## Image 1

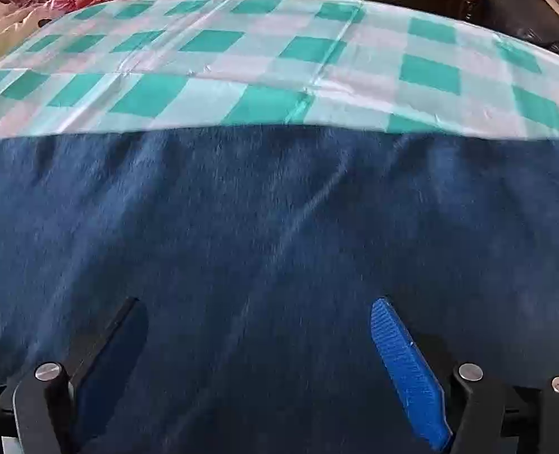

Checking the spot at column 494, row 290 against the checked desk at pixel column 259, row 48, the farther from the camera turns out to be the checked desk at pixel column 259, row 48.
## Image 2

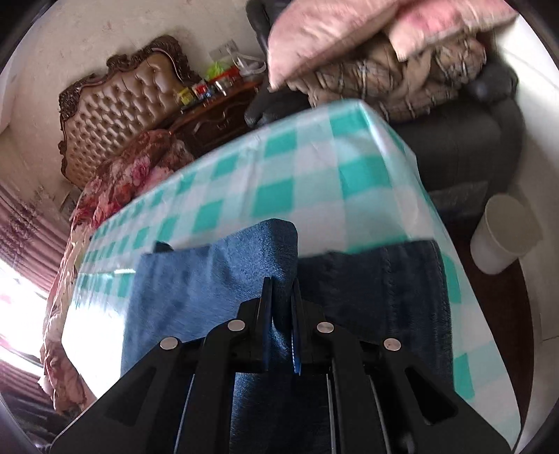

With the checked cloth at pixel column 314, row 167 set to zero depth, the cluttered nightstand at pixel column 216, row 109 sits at 616 mm.
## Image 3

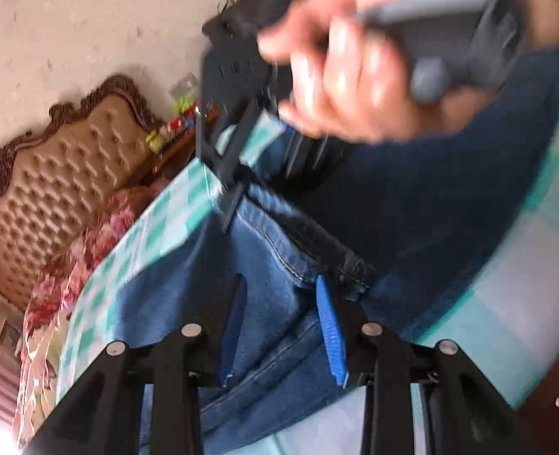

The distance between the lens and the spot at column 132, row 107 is 1142 mm.
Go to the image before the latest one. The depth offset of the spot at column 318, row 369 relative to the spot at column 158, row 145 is -990 mm.
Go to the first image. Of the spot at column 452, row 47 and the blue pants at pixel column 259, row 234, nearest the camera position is the blue pants at pixel column 259, row 234.
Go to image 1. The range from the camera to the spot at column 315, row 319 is 140 mm.
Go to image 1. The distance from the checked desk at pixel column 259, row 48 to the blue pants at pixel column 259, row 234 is 227 mm.
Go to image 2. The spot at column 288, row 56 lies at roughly 372 mm from the camera.
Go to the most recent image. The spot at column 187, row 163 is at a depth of 1047 mm.
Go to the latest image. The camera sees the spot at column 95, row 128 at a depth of 1085 mm.
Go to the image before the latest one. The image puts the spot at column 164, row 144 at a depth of 1078 mm.
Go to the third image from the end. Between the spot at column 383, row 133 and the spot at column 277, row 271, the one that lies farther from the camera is the spot at column 383, row 133.
